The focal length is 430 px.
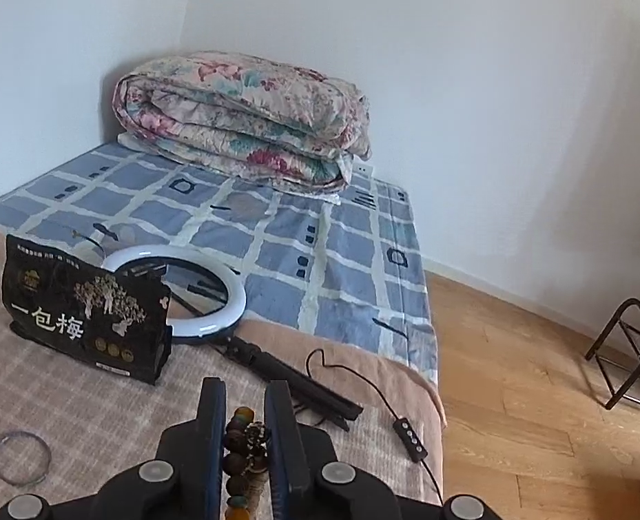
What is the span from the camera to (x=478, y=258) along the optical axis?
5.787 ft

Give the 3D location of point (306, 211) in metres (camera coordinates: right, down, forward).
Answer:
(-0.034, -0.132, 1.148)

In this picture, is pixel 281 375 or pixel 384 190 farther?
pixel 384 190

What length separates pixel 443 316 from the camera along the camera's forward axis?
5.072 feet

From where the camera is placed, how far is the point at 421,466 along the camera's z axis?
0.52m

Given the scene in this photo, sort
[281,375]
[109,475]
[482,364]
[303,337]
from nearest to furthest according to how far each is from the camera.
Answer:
1. [109,475]
2. [281,375]
3. [303,337]
4. [482,364]

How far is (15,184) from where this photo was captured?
819 mm

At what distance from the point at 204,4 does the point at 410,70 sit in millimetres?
810

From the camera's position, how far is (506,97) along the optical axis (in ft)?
4.72

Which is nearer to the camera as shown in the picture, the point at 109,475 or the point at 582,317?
the point at 109,475

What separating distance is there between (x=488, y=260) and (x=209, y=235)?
1311 mm

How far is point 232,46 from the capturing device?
144.8cm

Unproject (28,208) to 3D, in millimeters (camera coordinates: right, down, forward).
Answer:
(-622, -121, 756)

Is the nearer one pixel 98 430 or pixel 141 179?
pixel 98 430

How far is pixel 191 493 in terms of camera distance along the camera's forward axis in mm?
73

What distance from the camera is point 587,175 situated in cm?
152.1

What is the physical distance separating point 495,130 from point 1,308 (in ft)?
5.39

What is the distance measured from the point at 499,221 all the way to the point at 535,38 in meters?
0.76

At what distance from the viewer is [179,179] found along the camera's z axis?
107.8 centimetres

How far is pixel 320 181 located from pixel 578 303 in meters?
1.47

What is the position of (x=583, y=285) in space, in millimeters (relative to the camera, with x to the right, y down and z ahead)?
(1277, 102, 1744)

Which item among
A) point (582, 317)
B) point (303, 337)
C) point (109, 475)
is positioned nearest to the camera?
point (109, 475)

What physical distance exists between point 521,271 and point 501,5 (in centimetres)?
110.8
